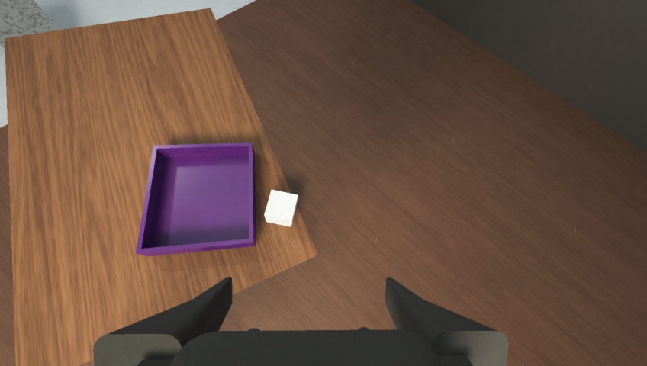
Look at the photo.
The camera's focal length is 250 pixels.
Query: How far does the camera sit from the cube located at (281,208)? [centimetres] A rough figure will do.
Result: Roughly 37 cm.
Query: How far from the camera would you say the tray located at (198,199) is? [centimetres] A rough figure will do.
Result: Roughly 40 cm.
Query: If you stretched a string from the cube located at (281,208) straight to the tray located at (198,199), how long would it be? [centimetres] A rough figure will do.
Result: Roughly 14 cm.
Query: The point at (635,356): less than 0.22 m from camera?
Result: No.
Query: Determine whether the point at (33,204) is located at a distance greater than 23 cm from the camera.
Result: Yes.
